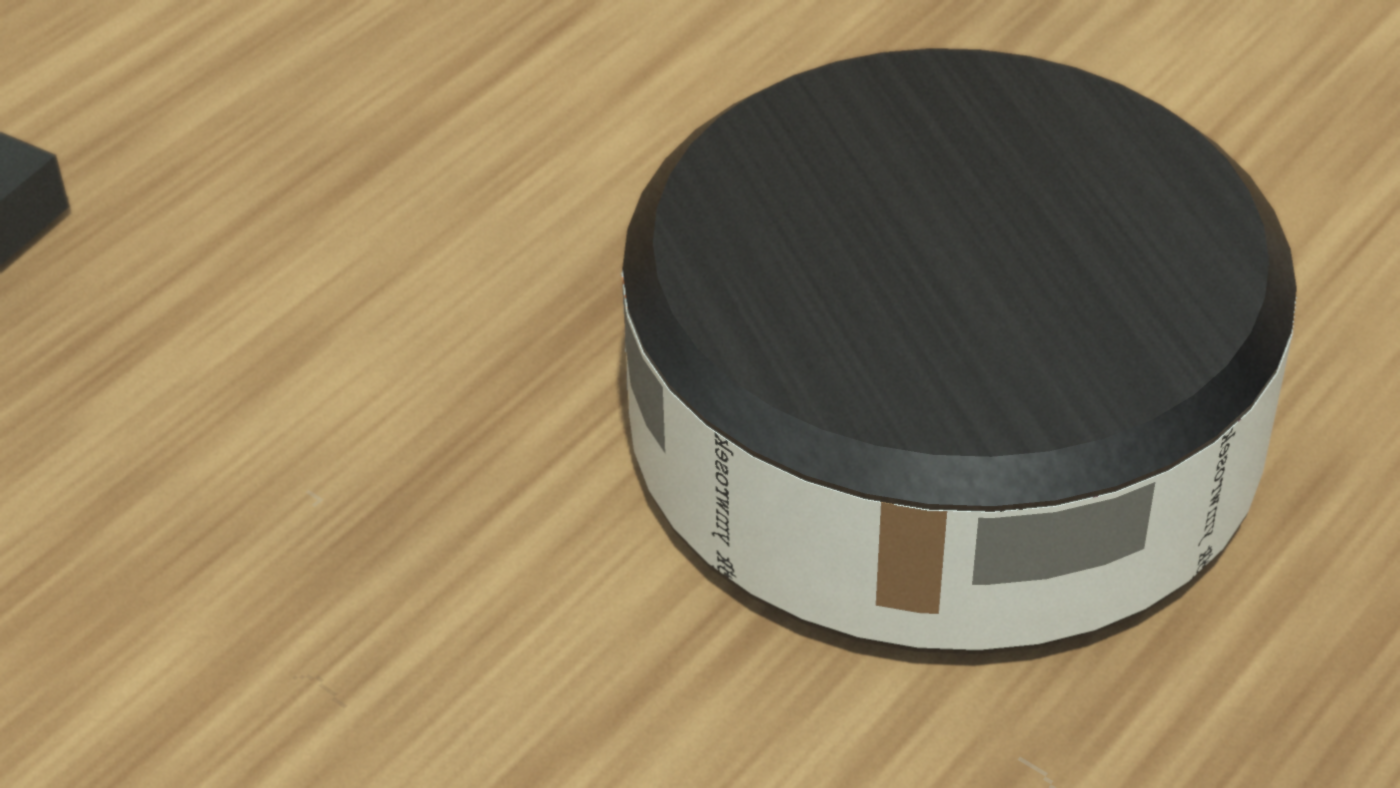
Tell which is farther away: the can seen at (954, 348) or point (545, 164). point (545, 164)
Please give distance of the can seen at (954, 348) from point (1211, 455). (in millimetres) approximately 33 millimeters
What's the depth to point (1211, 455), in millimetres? approximately 292 millimeters
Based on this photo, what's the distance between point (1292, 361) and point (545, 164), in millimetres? approximately 115 millimeters
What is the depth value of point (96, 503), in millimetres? approximately 327 millimeters
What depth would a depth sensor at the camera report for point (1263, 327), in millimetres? approximately 299 millimeters
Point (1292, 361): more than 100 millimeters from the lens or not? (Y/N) Y
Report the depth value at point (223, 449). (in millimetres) approximately 334 millimeters
